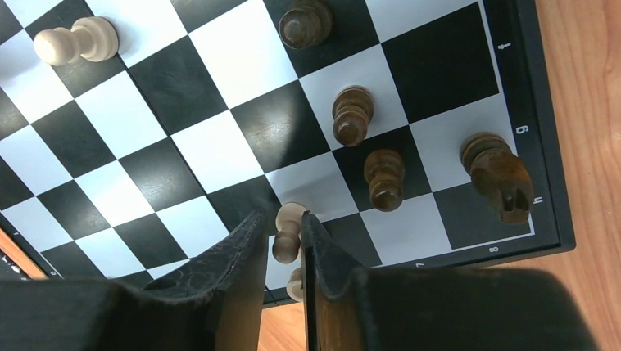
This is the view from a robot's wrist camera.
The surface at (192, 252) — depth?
About 18.4 cm from the camera.
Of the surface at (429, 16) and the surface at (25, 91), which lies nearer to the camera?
The surface at (429, 16) is nearer the lens.
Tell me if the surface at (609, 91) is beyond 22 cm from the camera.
No.
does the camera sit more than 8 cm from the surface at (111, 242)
Yes.
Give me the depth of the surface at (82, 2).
Roughly 13.0 cm.
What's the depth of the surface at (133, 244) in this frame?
It's roughly 18.8 cm from the lens.
